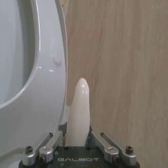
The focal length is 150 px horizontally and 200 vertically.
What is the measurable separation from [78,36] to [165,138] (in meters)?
0.507

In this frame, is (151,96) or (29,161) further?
(151,96)

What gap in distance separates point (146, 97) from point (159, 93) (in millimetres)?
40

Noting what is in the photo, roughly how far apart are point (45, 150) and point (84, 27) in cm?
68.1

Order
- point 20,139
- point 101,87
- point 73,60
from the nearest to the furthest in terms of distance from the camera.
point 20,139 < point 101,87 < point 73,60

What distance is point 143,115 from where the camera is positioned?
0.489 m

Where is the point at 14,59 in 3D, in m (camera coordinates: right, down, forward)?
(-0.151, -0.039, 0.310)

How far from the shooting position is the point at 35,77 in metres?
0.268

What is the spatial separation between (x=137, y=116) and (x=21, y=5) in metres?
0.416

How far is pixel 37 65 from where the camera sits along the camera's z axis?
275mm

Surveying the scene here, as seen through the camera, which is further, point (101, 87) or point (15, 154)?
point (101, 87)

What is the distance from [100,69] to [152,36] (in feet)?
0.674

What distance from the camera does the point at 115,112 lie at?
1.781ft

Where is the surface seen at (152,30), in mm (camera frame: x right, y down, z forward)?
(238, -141, 548)

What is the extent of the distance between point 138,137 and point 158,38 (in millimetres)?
257

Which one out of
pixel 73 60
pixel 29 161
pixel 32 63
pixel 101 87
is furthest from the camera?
pixel 73 60

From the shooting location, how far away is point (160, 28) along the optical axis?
0.534 metres

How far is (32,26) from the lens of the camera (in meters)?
0.326

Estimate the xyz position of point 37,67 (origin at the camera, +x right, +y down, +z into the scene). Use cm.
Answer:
(-8.8, -2.3, 27.4)

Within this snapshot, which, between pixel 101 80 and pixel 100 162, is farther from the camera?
pixel 101 80

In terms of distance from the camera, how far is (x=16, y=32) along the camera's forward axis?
1.067ft

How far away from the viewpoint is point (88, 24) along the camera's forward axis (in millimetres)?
743

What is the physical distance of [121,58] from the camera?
0.588 meters
